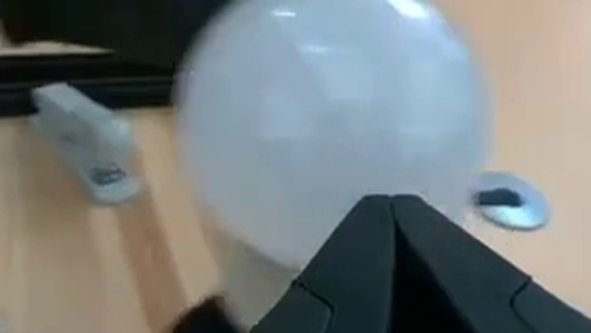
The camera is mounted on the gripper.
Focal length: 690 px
Estimate, in the real 3D scene, the distance from the point at 141,267 to the point at 22,99. I need it in mm. Leave out the unit. Answer: 203
How far from the camera would you say the point at 553,101 is (mm)? Leave out the unit. Answer: 746
So how far away from us is the point at 327,5 in this picture (mm)? Leave out the unit. Answer: 126
Let me check the distance from the point at 90,1 to the point at 327,5. I need it in mm. Leave out the unit. Answer: 70
Order the point at 372,325 and the point at 22,225 by distance to the camera: which is closest? Answer: point at 372,325
